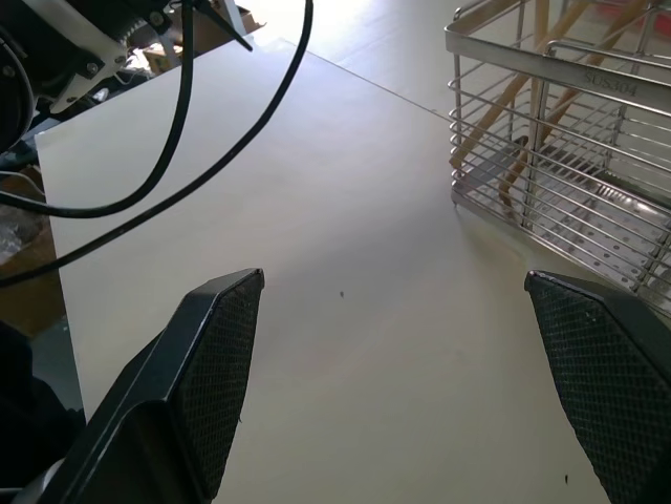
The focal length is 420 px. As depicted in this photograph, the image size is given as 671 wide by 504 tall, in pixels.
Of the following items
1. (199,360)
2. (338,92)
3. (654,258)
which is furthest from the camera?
(338,92)

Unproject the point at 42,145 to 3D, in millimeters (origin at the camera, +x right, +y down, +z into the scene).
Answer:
(-417, -155, 594)

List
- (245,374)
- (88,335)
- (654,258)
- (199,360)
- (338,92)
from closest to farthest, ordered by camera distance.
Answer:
(199,360)
(245,374)
(654,258)
(88,335)
(338,92)

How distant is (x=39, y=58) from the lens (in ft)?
0.675

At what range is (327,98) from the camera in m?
0.500

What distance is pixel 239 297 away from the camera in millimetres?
85

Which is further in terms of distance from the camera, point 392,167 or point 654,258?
point 392,167

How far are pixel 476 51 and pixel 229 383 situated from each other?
0.218 meters

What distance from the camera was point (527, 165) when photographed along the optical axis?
24.9 cm

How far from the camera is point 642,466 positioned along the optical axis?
62 mm

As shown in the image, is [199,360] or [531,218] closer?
[199,360]

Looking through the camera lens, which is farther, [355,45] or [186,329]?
[355,45]

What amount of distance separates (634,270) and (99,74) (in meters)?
0.331

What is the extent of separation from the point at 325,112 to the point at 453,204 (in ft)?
0.704

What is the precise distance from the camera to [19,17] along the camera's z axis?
7.64 inches

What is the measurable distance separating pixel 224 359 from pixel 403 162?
0.343 metres

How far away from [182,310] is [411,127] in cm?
39.1

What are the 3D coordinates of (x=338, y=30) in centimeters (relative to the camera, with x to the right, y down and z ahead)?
(1.3, -34.0, 63.0)

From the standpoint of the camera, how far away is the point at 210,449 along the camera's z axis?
0.218 feet

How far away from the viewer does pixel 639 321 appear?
68mm

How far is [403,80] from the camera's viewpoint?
49.0 centimetres

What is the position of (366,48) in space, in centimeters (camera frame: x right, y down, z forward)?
(5.1, -28.2, 56.9)
